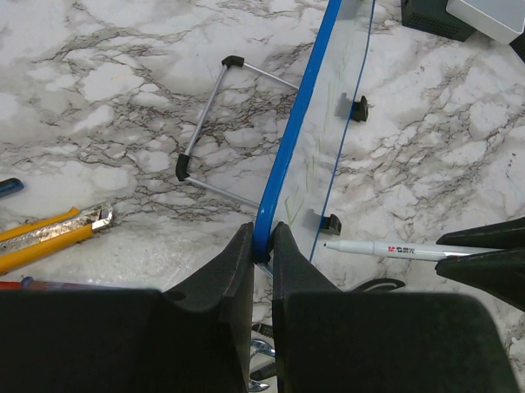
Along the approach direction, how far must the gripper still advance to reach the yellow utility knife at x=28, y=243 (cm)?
Close to 6.3 centimeters.

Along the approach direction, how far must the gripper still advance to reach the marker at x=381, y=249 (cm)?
Close to 2.2 centimeters.

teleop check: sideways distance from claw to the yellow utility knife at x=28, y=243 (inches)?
I'd say 8.0 inches to the left.

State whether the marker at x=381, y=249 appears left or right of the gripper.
Right, I think.

